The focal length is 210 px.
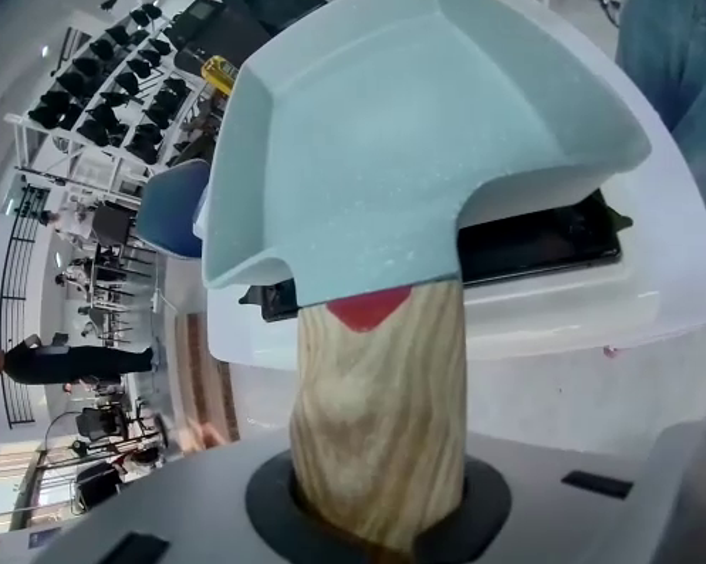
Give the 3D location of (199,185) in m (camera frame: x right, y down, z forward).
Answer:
(-0.651, -0.421, 0.789)

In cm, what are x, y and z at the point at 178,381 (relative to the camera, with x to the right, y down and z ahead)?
(-166.4, 88.4, 159.5)

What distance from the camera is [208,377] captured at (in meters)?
1.510

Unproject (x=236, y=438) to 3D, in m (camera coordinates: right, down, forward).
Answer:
(-0.976, 1.240, 1.375)

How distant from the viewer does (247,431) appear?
1.372 metres

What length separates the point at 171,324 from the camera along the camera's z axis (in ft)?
5.617

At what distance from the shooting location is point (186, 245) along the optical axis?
2.470 feet

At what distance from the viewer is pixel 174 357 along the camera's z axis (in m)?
1.655

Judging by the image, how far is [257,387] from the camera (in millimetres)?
1362

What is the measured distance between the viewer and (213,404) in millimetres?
1441

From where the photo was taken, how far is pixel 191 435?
1.439 m

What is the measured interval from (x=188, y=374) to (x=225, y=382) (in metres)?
0.428

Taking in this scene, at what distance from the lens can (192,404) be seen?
57.32 inches

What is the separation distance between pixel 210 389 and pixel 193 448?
71.2 cm
